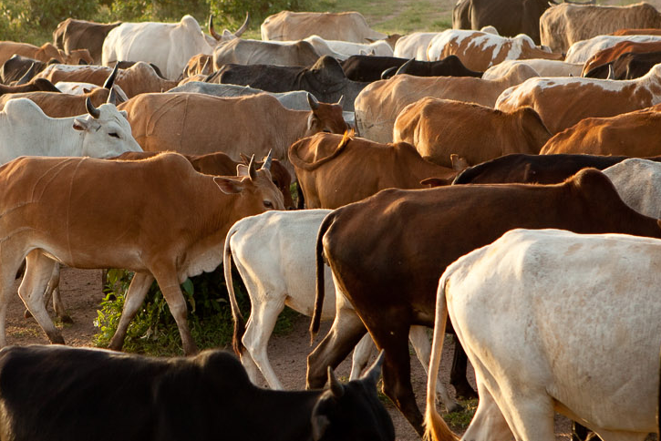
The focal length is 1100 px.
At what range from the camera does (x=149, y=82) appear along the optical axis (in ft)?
47.0

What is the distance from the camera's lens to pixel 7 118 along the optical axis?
34.6ft

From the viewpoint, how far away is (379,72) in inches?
549

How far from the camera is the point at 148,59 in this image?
711 inches

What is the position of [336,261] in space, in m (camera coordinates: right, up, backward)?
(0.03, -0.21, -5.78)

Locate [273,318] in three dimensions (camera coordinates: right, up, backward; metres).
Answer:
(-0.36, -0.63, -7.05)

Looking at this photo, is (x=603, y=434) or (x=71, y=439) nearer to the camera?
(x=71, y=439)

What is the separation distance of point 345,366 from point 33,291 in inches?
95.1

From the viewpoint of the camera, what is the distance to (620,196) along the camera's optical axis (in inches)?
257

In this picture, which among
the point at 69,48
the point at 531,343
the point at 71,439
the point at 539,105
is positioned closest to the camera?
the point at 71,439

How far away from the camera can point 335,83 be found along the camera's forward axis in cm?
1361

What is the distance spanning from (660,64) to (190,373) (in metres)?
7.89

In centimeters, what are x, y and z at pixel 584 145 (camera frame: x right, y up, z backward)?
(189, 56, -837)

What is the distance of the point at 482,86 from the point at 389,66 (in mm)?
2655

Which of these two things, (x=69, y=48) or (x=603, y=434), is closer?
(x=603, y=434)

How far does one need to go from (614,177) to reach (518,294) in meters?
2.65

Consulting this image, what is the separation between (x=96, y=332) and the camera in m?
8.99

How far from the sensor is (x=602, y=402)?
4.30 m

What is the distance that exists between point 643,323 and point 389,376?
191cm

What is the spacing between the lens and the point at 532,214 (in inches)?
225

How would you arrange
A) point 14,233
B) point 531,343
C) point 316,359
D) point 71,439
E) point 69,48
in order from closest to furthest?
point 71,439 → point 531,343 → point 316,359 → point 14,233 → point 69,48

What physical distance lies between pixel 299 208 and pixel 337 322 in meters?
3.82

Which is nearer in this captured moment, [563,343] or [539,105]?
[563,343]
